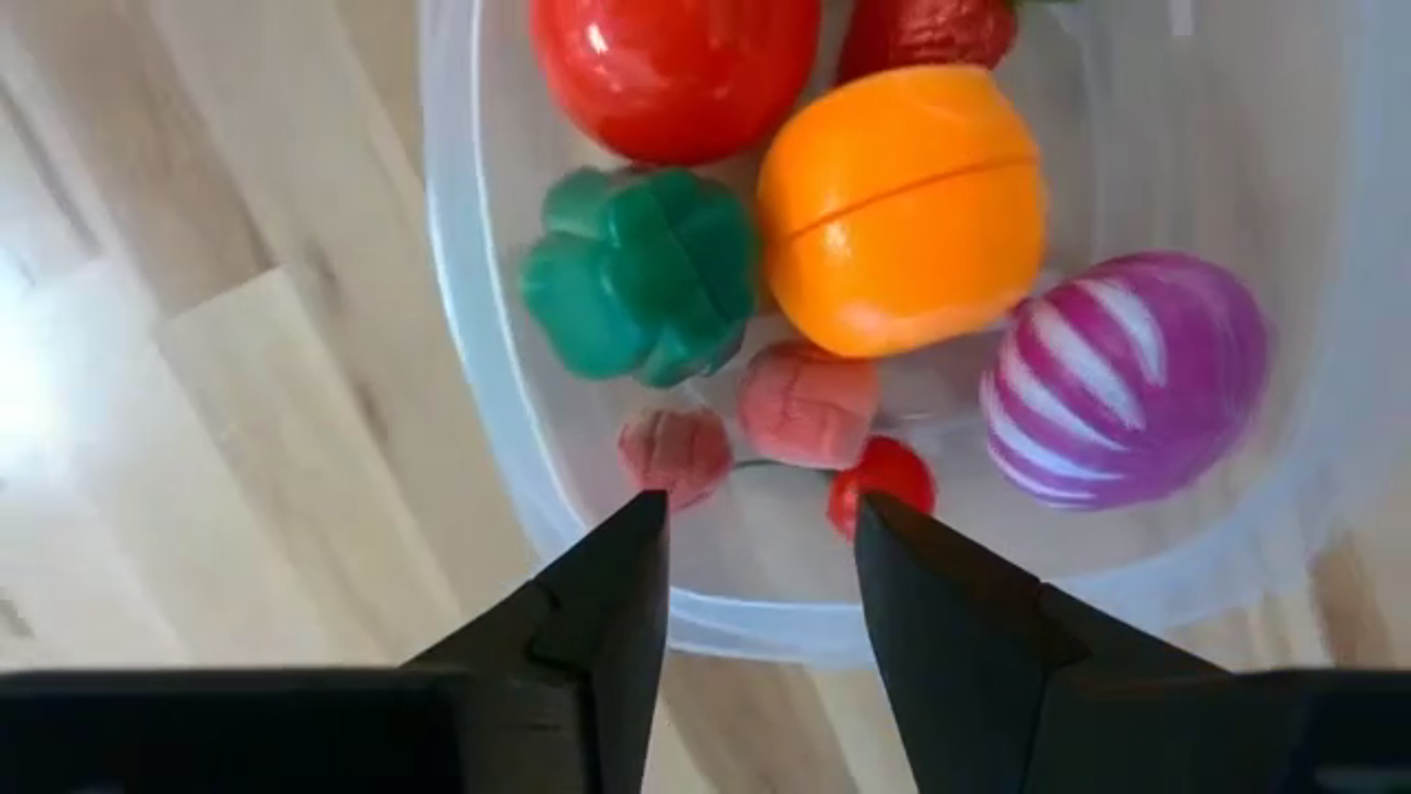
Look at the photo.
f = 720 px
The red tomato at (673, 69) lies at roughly 117 millimeters from the camera.
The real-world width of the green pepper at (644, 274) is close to 45 millimeters.
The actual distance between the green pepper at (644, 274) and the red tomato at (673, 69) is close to 34 millimeters.
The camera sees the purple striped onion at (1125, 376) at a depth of 123 millimeters.
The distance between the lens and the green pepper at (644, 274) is 119 millimeters.
